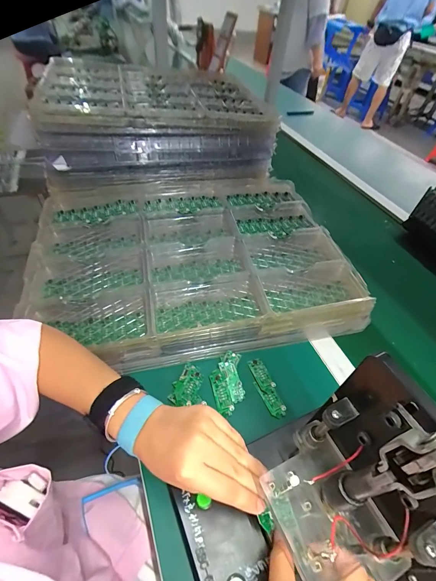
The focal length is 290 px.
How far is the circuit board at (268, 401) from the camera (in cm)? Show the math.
Edge pixels: (256, 382), (277, 418)
Real span ≈ 6.2 cm
Apparent span = √((277 − 256)² + (418 − 382)²) = 42 px
Depth = focal length × real span ÷ apparent span = 290 × 6.2 ÷ 42 = 42.8 cm
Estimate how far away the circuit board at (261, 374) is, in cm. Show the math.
Edge pixels: (252, 360), (270, 391)
Real span ≈ 5.5 cm
Apparent span = √((270 − 252)² + (391 − 360)²) = 36 px
Depth = focal length × real span ÷ apparent span = 290 × 5.5 ÷ 36 = 44.3 cm
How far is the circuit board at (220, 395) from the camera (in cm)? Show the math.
Edge pixels: (213, 370), (228, 416)
Real span ≈ 6.8 cm
Apparent span = √((228 − 213)² + (416 − 370)²) = 48 px
Depth = focal length × real span ÷ apparent span = 290 × 6.8 ÷ 48 = 41.1 cm
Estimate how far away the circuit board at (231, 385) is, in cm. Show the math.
Edge pixels: (224, 361), (240, 402)
Real span ≈ 6.3 cm
Apparent span = √((240 − 224)² + (402 − 361)²) = 44 px
Depth = focal length × real span ÷ apparent span = 290 × 6.3 ÷ 44 = 41.5 cm
